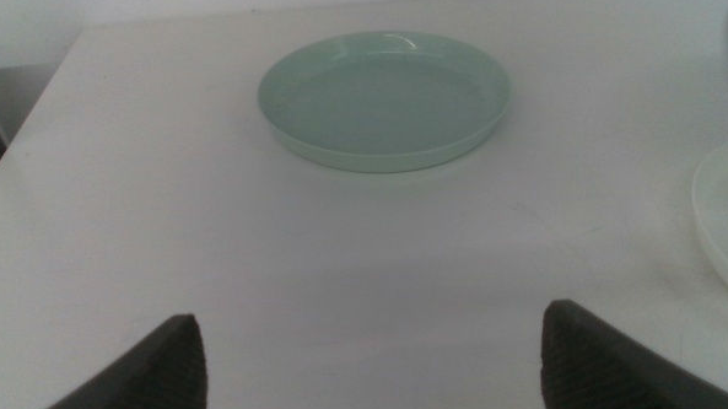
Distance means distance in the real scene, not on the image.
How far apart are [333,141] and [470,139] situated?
96 mm

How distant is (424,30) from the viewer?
1.756 feet

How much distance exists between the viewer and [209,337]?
0.270m

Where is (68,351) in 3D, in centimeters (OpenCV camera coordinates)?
(-14.2, 7.1, 26.7)

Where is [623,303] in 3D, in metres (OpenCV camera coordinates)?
(0.125, 0.048, 0.269)

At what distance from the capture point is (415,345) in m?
0.258

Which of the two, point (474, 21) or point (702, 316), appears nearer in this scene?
point (702, 316)

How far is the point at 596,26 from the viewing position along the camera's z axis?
521 millimetres

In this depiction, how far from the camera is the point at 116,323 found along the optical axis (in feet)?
0.916

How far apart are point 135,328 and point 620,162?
0.991 ft

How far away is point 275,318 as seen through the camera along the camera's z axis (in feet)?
0.904

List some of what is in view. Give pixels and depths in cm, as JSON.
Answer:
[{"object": "mint green bowl", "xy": [384, 97], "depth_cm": 43.5}]

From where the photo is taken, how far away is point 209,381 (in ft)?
0.823

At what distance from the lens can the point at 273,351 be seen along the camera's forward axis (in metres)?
0.261

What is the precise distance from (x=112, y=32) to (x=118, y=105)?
162 millimetres

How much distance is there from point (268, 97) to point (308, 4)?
0.213 m

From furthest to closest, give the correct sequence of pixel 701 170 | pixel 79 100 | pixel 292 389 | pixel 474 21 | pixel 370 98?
pixel 474 21, pixel 79 100, pixel 370 98, pixel 701 170, pixel 292 389

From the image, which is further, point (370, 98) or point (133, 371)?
point (370, 98)
